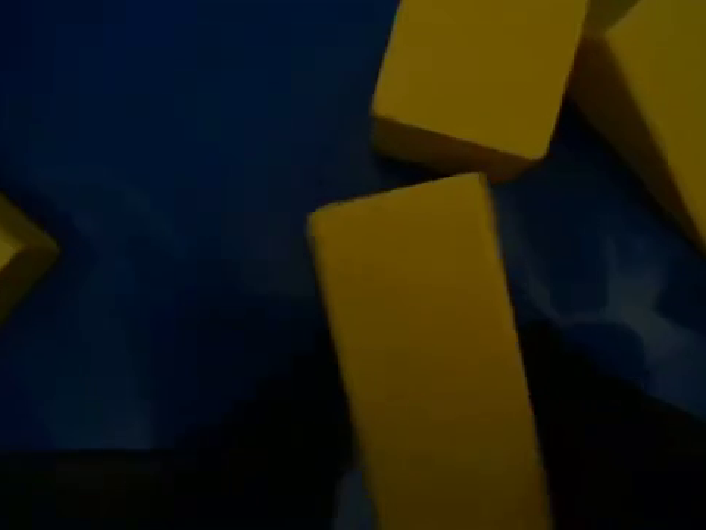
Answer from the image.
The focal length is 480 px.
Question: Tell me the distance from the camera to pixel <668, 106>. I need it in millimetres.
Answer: As far as I can tell, pixel <668, 106> is 81 mm from the camera.

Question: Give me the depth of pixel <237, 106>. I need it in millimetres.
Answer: From the viewpoint of this photo, pixel <237, 106> is 101 mm away.

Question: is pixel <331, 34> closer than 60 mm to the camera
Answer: nope

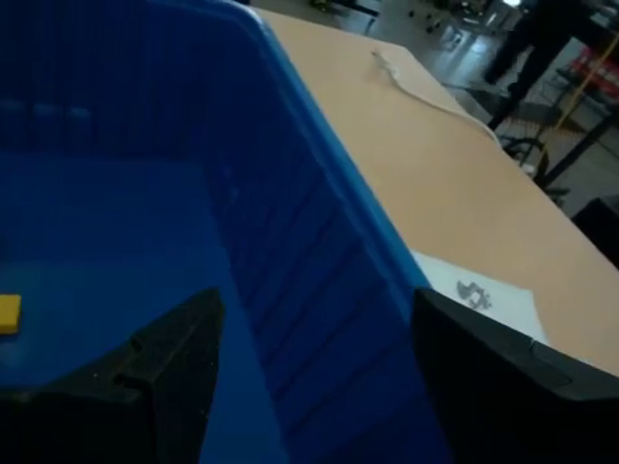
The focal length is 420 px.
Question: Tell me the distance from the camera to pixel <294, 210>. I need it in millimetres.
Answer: As far as I can tell, pixel <294, 210> is 337 mm from the camera.

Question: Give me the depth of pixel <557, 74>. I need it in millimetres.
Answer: From the viewpoint of this photo, pixel <557, 74> is 4190 mm away.

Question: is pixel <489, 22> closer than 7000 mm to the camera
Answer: yep

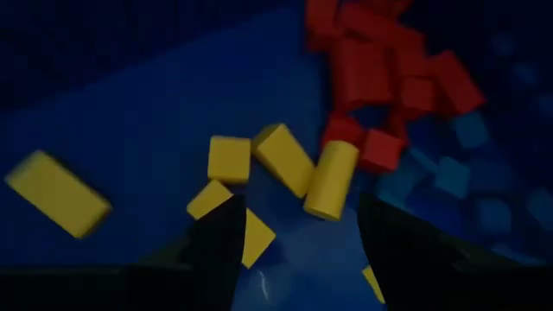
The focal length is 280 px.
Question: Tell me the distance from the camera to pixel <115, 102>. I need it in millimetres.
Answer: As far as I can tell, pixel <115, 102> is 229 mm from the camera.

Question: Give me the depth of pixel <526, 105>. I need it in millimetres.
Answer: From the viewpoint of this photo, pixel <526, 105> is 220 mm away.

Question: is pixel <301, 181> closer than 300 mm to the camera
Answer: yep

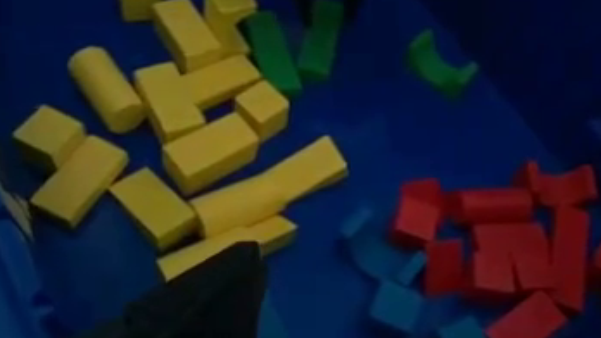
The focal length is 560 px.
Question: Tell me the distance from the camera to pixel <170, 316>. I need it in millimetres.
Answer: As far as I can tell, pixel <170, 316> is 76 mm from the camera.

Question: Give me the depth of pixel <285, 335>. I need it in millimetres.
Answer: From the viewpoint of this photo, pixel <285, 335> is 349 mm away.

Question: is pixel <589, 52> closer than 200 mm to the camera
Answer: nope

